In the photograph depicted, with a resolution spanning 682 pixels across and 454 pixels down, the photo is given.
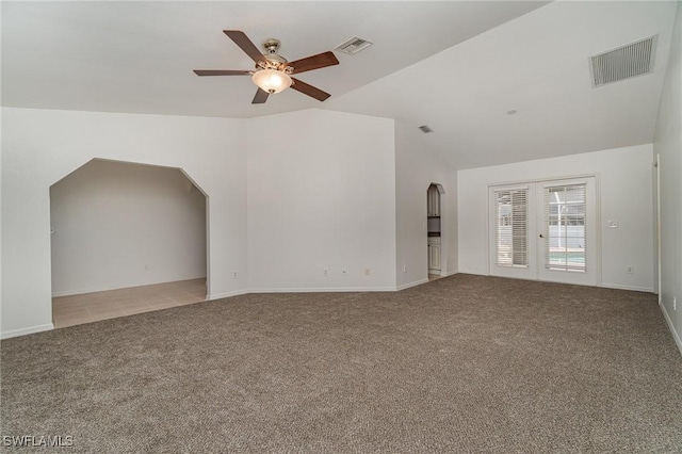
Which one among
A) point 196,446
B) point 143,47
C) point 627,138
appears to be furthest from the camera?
point 627,138

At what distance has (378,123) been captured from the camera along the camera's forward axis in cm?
550

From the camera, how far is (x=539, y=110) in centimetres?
474

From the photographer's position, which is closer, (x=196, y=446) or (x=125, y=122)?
(x=196, y=446)

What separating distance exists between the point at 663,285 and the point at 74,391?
662 centimetres

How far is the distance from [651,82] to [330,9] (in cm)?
422

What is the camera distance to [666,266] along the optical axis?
3797 millimetres

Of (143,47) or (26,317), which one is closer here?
(143,47)

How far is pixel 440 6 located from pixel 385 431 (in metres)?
3.27

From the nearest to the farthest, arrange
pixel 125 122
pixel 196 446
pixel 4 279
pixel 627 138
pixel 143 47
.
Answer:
pixel 196 446
pixel 143 47
pixel 4 279
pixel 125 122
pixel 627 138

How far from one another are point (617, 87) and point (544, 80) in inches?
38.8

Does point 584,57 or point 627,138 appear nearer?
point 584,57

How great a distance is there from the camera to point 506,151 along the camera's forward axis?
623cm

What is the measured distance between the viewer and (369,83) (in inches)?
169

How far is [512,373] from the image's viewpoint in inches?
96.7

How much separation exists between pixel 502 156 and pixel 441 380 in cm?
557

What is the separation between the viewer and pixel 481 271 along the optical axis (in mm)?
7188

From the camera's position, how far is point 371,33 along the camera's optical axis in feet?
9.67

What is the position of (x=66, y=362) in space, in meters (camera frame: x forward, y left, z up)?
(2.81, 2.53, -1.25)

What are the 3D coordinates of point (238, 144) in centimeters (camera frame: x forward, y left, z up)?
(539, 182, 146)

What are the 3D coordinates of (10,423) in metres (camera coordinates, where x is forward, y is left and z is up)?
(1.93, 2.09, -1.24)

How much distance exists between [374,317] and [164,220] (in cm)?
527

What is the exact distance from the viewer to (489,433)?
1754 mm
